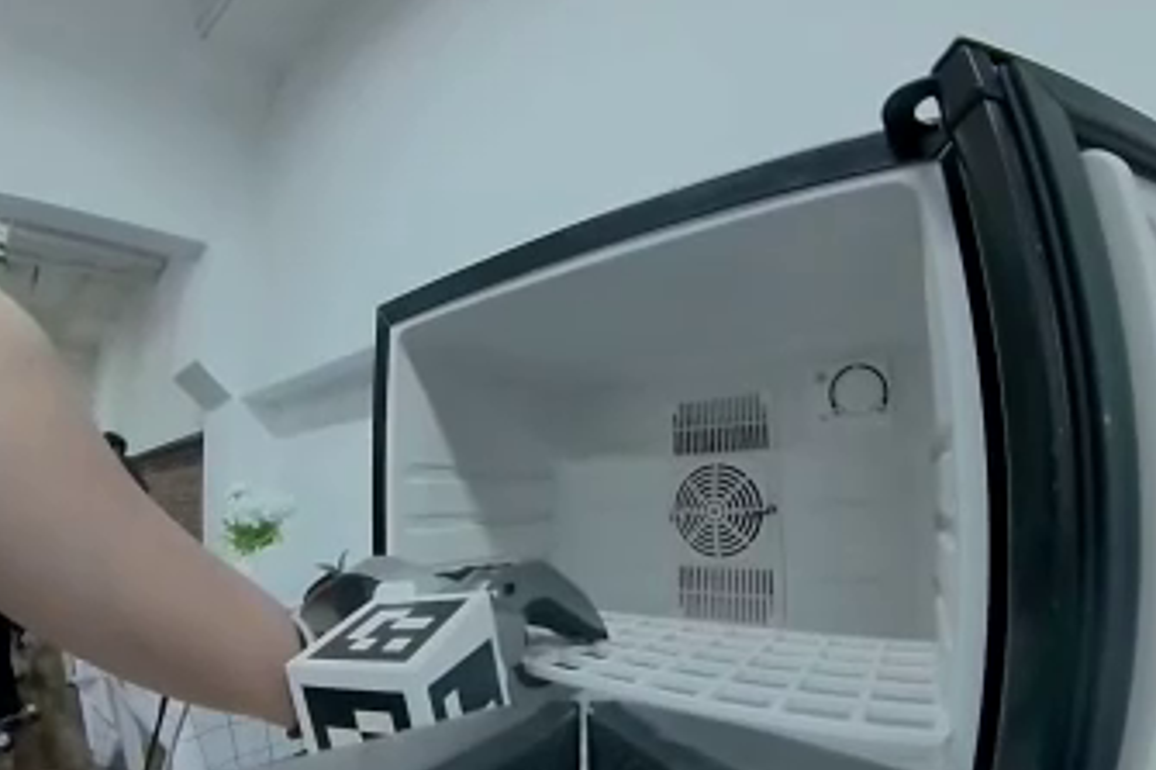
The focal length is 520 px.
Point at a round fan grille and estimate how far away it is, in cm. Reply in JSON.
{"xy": [722, 505], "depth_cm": 45.4}
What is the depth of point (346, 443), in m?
1.665
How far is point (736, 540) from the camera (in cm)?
44.3
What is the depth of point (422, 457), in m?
0.412
